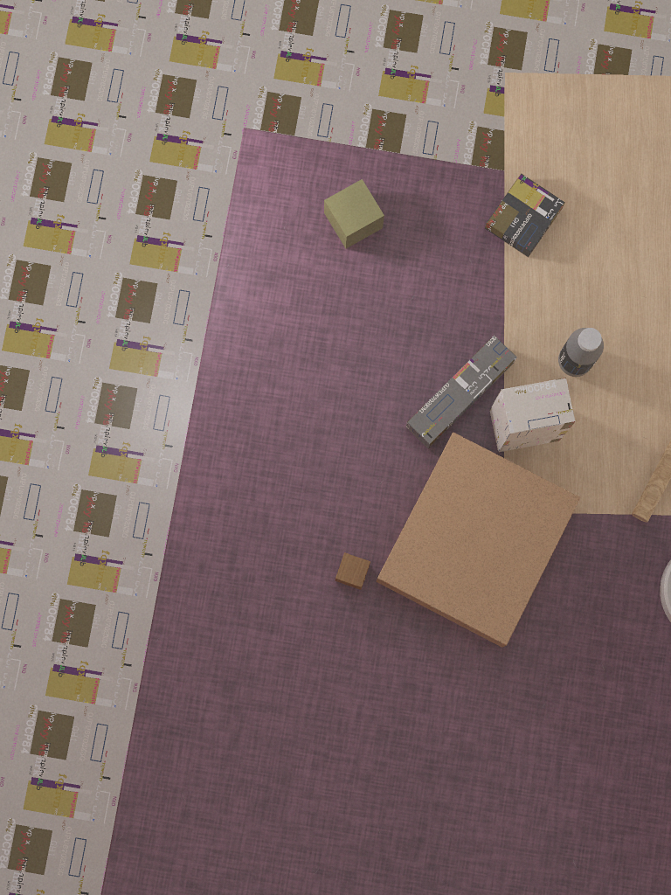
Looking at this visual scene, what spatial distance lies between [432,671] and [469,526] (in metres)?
0.209

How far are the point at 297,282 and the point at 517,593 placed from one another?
543mm

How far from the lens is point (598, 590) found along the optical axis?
2.372 meters

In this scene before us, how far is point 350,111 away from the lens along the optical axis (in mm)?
3258

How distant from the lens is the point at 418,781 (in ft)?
7.637

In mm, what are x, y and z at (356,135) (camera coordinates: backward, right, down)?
(-3250, 41, -593)

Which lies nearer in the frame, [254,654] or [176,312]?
[254,654]

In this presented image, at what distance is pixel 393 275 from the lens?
244.2cm

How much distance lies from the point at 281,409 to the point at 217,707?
425 millimetres

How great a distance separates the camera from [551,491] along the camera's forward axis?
2335mm

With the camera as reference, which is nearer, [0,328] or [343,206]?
[343,206]

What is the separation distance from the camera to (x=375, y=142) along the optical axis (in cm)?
324.8

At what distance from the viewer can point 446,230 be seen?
8.051ft

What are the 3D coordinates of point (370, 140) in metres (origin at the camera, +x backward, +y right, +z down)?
(-3.249, 0.066, -0.584)

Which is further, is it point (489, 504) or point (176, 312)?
point (176, 312)

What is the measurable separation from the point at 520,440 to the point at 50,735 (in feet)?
3.892

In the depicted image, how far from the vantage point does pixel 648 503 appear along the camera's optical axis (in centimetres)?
236.6
